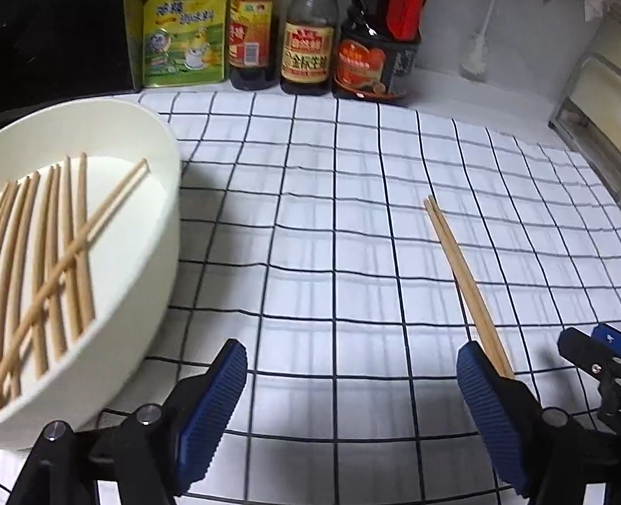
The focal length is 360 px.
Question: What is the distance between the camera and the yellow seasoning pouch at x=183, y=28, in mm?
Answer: About 401 millimeters.

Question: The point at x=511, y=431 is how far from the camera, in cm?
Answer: About 6.7 centimeters.

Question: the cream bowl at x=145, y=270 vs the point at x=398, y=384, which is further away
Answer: The point at x=398, y=384.

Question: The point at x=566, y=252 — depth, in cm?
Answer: About 28.3 centimeters.

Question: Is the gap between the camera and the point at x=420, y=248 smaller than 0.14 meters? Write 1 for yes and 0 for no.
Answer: 0

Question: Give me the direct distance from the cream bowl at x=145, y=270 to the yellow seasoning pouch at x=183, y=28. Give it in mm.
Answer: About 421 millimeters.

